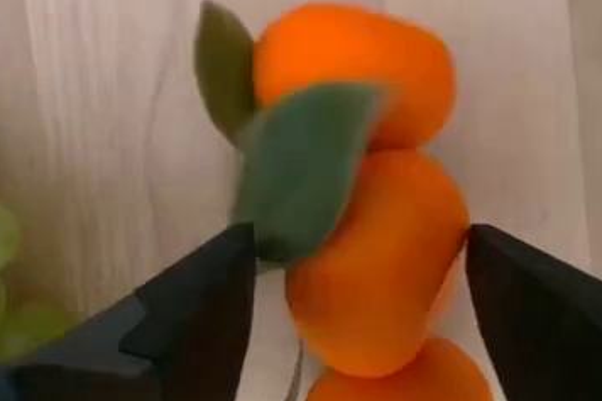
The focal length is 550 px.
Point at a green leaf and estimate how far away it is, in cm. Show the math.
Position in the image: (224, 39)
Opposite edges: (195, 72), (251, 69)
Span in pixels = √((251 - 195)² + (72 - 69)²) = 56 px
Actual span ≈ 1.1 cm
Depth = focal length · actual span / span in pixels = 550 · 1.1 / 56 = 10.8 cm
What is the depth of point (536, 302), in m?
0.079
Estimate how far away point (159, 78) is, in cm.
14.0
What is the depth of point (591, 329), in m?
0.067
